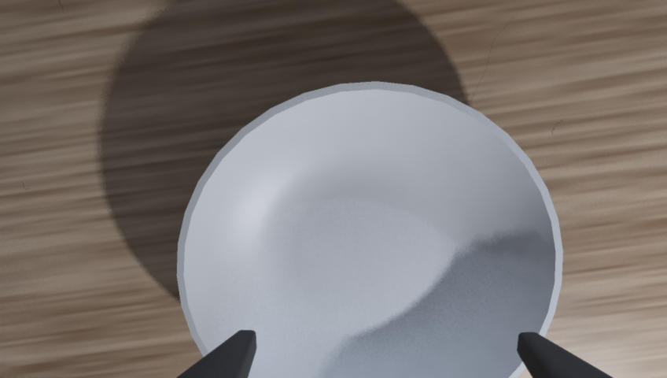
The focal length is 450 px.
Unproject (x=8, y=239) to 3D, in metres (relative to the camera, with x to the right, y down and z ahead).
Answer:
(-0.161, 0.025, 0.224)

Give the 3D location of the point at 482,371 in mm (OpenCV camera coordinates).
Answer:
(70, 85, 211)

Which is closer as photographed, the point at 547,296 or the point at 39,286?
the point at 547,296

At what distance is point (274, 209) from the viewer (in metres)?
0.21

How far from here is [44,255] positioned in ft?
0.74

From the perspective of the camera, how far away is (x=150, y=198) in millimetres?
219

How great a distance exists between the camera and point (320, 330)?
0.750ft

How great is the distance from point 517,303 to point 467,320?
0.03 metres

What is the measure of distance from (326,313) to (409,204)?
69mm

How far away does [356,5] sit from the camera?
0.20 meters

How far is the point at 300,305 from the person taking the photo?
0.742 ft

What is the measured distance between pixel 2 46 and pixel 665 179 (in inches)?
12.39

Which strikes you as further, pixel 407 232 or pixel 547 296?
pixel 407 232

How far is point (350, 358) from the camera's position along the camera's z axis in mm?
228

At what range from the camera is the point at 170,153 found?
8.44 inches

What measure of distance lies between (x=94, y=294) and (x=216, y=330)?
0.240ft

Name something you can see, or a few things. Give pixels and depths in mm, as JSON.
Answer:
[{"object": "bowl", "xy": [371, 239], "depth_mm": 219}]
